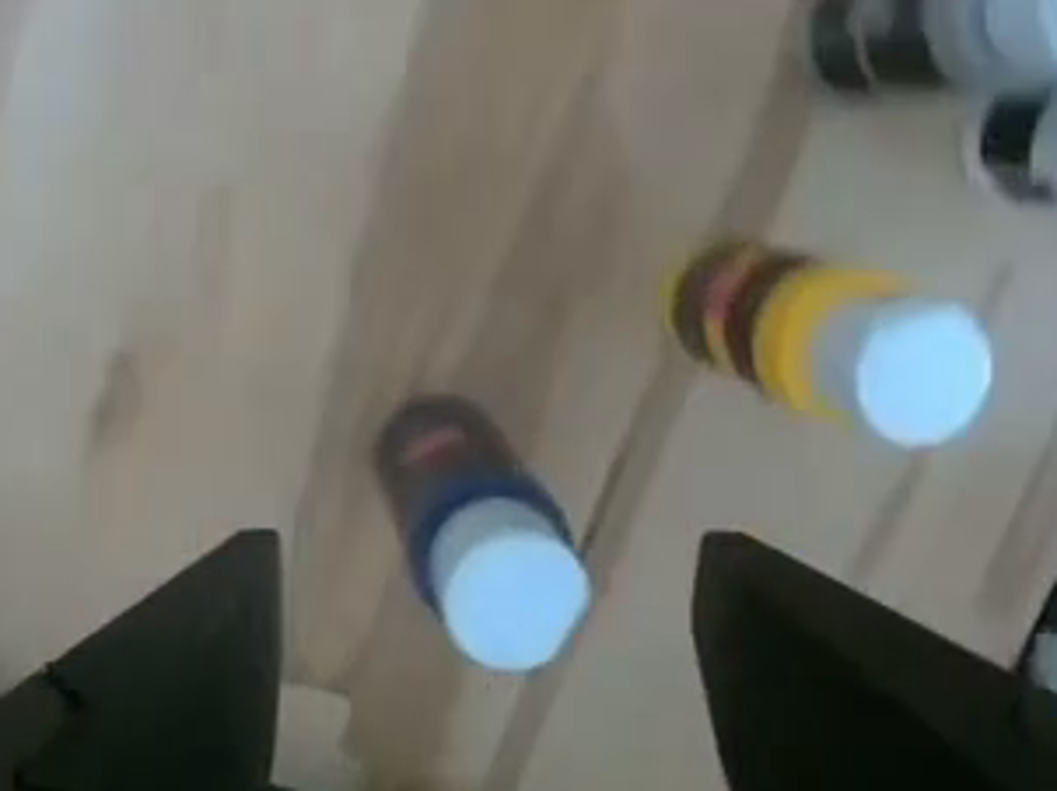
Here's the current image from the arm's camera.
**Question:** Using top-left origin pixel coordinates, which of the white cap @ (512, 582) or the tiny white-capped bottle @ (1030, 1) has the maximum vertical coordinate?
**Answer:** the white cap

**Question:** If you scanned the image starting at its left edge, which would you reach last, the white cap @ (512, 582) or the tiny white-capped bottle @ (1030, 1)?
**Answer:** the tiny white-capped bottle

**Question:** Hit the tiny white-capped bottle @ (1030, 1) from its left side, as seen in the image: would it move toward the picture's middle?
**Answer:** no

